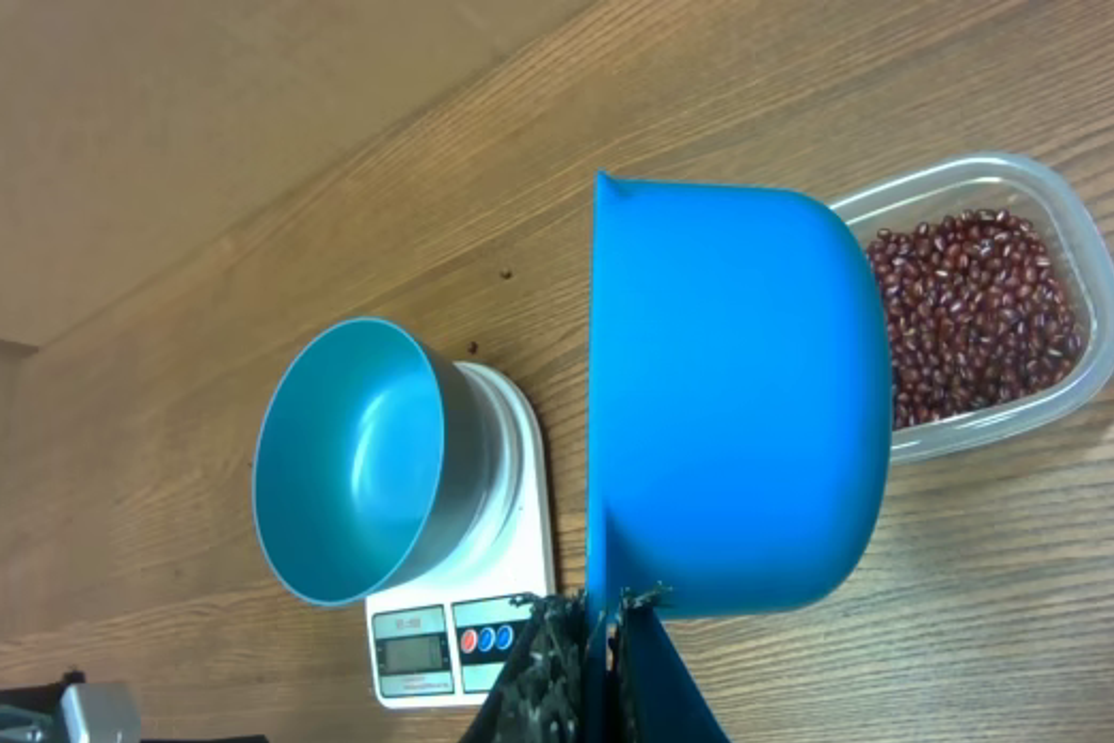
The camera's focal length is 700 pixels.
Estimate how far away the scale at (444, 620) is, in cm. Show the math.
Physical size ≈ 20.7 cm
Edges: (416, 707), (530, 408)
Size in pixels = √((530 - 416)² + (707 - 408)²) = 320 px
Distance from the camera = focal length × physical size / size in pixels = 700 × 20.7 / 320 = 45.3 cm
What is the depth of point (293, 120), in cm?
59.5
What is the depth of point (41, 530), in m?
0.797
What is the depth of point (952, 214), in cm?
30.7
